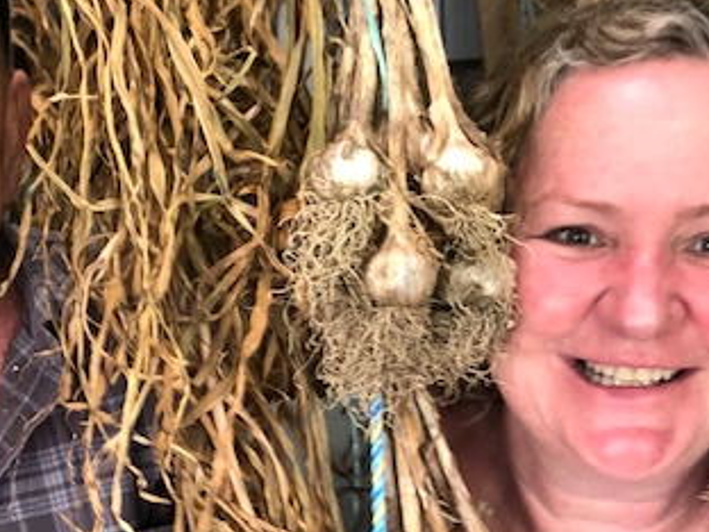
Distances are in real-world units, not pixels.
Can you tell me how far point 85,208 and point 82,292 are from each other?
0.06 m

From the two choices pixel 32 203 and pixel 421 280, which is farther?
pixel 32 203

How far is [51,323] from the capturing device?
925 mm

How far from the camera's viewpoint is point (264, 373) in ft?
2.63

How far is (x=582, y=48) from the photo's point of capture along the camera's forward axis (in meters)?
0.92

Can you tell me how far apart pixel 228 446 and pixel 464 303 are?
0.53 feet

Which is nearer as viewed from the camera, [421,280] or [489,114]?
[421,280]

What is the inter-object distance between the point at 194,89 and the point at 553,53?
0.30 m

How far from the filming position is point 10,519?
0.89 meters

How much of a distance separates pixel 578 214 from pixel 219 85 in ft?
0.84

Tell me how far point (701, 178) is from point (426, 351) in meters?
0.25

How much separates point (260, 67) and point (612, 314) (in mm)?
278

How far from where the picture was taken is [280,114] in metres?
0.78

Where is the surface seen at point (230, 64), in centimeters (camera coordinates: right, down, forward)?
(-8, -12, 81)

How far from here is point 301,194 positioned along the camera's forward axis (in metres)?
0.75

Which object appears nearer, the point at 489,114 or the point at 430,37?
the point at 430,37

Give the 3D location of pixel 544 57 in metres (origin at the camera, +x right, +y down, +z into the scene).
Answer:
(0.13, -0.14, 0.94)

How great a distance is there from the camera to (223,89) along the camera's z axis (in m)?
0.78

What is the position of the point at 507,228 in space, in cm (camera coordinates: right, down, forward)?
(10, -2, 86)

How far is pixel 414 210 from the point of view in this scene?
0.75 metres

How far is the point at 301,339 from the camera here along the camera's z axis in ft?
2.62
